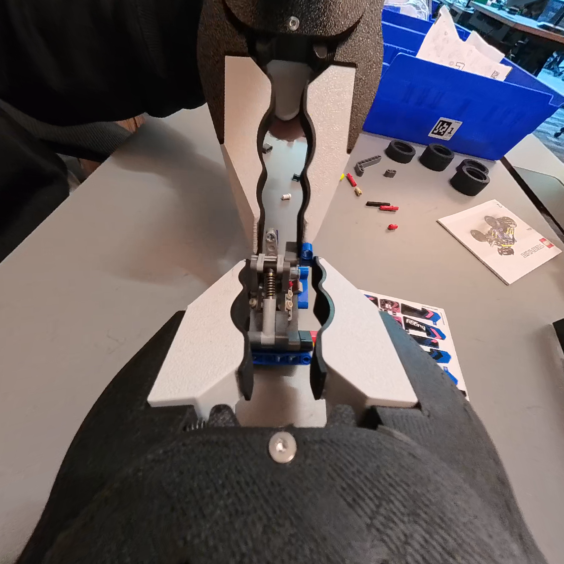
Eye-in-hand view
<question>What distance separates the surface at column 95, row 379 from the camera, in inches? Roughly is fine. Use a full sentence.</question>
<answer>The surface at column 95, row 379 has a depth from the camera of 6 in.</answer>
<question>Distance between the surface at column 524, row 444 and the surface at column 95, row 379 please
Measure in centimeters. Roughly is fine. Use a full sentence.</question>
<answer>The vector from the surface at column 524, row 444 to the surface at column 95, row 379 has a length of 29 cm.</answer>
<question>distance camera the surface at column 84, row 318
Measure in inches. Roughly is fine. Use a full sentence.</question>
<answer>The surface at column 84, row 318 appears at a camera distance of 6 in.</answer>
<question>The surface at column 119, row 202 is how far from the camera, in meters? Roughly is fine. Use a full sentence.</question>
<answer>The surface at column 119, row 202 has a depth from the camera of 0.22 m.</answer>
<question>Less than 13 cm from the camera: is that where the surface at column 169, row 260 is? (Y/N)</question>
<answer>N.</answer>
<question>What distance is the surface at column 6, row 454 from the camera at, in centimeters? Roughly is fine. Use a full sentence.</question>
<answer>In camera coordinates, the surface at column 6, row 454 has a depth of 12 cm.</answer>
